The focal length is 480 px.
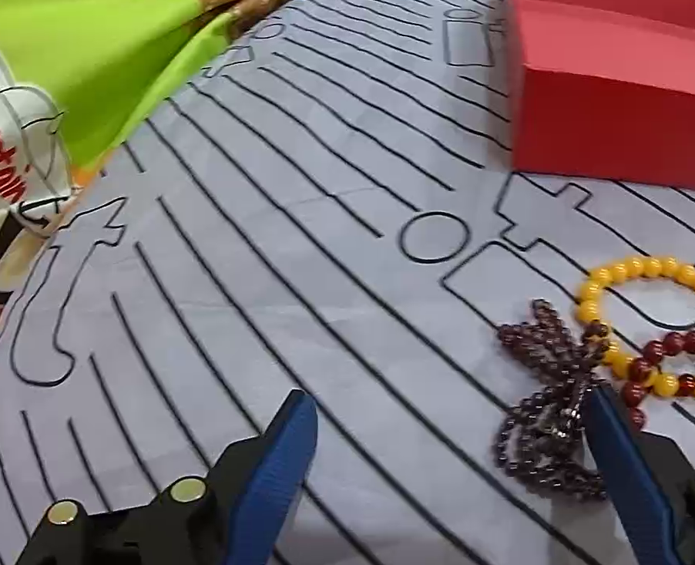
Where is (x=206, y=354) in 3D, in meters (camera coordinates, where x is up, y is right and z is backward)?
(-0.023, -0.047, -0.150)

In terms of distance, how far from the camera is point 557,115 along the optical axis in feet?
0.523

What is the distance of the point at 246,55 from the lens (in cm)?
28.8

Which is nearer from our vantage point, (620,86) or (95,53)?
(620,86)

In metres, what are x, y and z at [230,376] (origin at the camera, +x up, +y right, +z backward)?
(-0.029, -0.037, -0.144)

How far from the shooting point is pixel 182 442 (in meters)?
0.133

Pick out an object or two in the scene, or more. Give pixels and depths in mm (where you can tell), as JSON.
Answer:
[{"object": "purple bead bracelet", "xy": [547, 430]}, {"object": "empty red box", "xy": [693, 122], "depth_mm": 141}]

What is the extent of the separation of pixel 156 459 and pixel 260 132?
0.156 m

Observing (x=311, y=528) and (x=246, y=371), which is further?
(x=246, y=371)

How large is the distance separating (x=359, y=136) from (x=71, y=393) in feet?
0.536

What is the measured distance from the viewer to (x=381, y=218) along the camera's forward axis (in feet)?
0.582

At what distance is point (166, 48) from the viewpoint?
11.59 inches

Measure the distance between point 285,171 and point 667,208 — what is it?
164 millimetres

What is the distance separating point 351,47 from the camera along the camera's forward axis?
0.275 meters

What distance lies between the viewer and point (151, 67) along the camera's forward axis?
0.292 meters

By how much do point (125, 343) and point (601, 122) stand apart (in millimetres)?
196

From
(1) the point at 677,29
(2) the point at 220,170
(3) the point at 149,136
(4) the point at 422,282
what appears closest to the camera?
(4) the point at 422,282

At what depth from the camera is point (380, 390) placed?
0.136 meters
